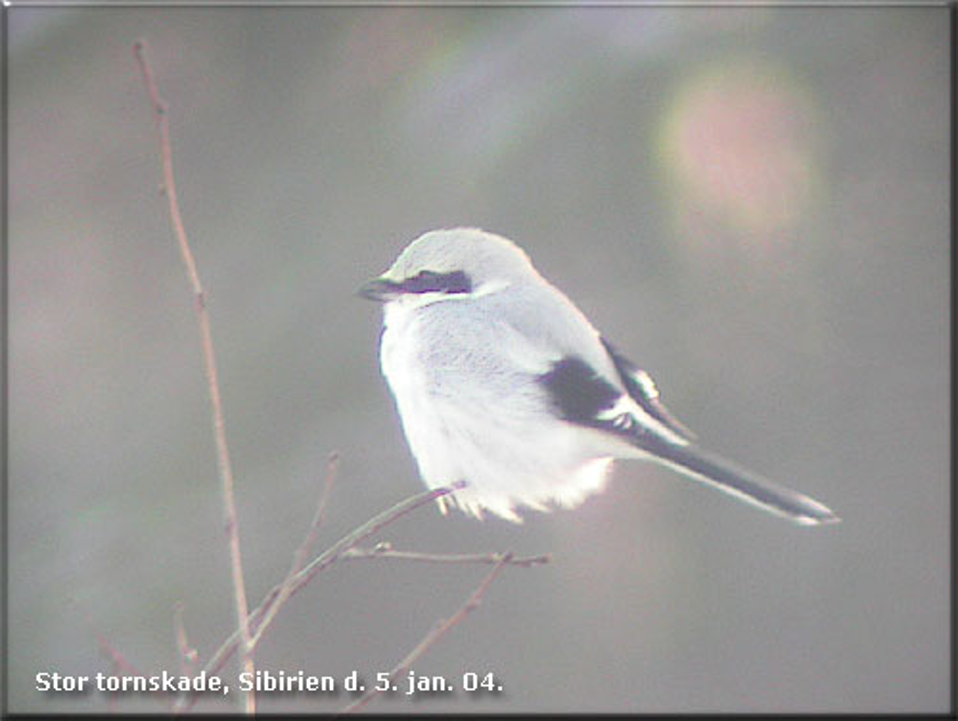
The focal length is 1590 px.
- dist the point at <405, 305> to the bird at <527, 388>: 0.061 metres
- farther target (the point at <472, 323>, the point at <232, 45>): The point at <232, 45>
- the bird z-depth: 0.655 metres
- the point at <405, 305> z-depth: 0.649 metres
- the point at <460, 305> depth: 0.651 metres
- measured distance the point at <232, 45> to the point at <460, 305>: 0.291 metres
